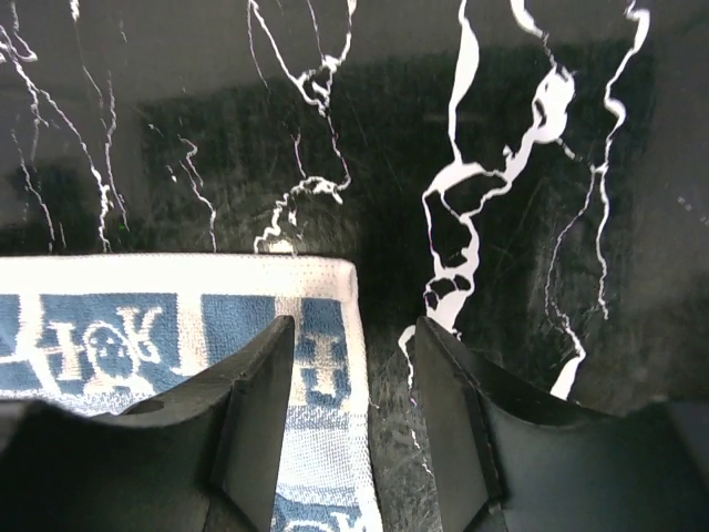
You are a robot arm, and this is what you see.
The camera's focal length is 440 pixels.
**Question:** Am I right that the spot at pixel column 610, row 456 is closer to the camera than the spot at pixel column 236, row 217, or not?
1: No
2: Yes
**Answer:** 2

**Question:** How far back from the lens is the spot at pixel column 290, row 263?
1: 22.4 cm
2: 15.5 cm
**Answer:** 2

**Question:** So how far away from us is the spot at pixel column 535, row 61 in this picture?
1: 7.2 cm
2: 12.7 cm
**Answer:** 2

